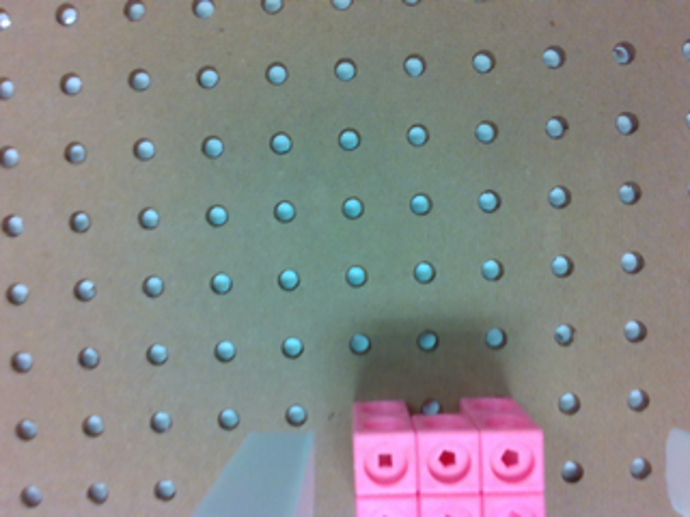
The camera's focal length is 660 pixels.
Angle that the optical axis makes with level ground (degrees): 88 deg
